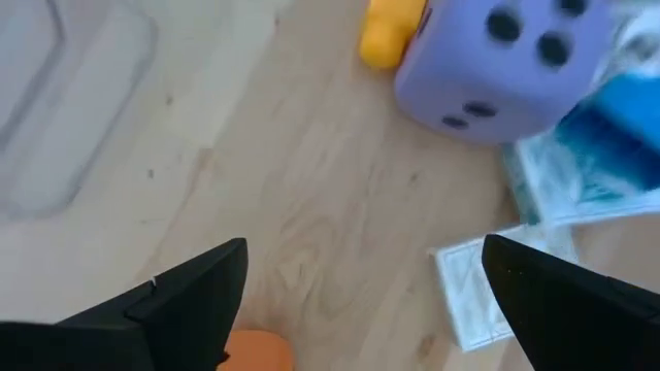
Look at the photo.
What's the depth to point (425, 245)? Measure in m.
0.221 metres or so.

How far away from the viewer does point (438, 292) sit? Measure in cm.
Point (438, 292) sits about 22.2 centimetres away.

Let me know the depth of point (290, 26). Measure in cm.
I'd say 21.3 centimetres.

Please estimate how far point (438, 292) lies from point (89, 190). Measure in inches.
Looks like 9.0 inches.

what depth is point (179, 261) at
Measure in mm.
The camera is 204 millimetres from point (179, 261).

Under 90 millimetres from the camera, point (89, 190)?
No

